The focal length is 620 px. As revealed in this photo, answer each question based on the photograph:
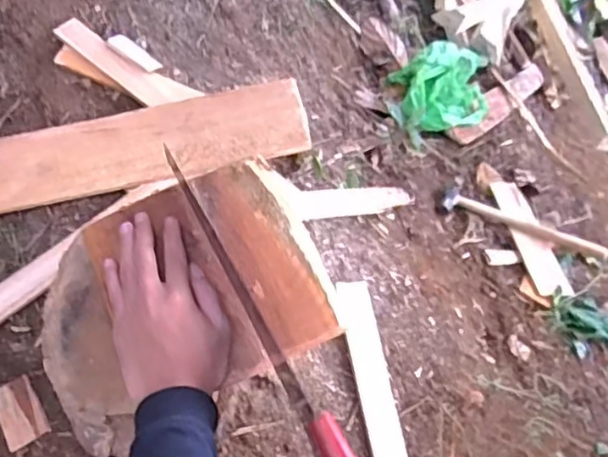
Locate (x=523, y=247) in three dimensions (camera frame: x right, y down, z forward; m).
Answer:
(0.312, 0.029, 0.968)

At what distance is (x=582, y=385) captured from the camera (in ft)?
2.892

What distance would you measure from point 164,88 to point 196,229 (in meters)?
0.318

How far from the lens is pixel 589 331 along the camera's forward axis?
2.956ft

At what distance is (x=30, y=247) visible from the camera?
715mm

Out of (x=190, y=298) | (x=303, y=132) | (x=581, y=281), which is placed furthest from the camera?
(x=581, y=281)

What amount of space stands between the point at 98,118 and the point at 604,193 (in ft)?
2.753

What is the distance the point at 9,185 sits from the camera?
727 millimetres

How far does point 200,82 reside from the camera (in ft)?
2.772

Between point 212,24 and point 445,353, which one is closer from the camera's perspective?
point 445,353

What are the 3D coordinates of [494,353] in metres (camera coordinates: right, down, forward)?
(0.236, 0.161, 0.835)

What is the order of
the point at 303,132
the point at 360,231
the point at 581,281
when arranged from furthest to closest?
the point at 581,281 → the point at 360,231 → the point at 303,132

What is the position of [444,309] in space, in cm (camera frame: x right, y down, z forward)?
(17.1, 10.3, 81.6)

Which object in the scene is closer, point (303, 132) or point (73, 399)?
point (73, 399)

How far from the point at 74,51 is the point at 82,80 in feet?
0.145

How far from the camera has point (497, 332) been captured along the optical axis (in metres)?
0.858

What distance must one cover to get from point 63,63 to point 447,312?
594 millimetres

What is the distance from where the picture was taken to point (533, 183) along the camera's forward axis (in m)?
1.079

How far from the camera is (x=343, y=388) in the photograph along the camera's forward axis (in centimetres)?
70.1

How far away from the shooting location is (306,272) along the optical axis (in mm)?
557

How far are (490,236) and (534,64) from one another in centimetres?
44.5

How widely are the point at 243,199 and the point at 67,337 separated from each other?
0.202 m

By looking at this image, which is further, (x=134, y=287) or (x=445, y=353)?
(x=445, y=353)
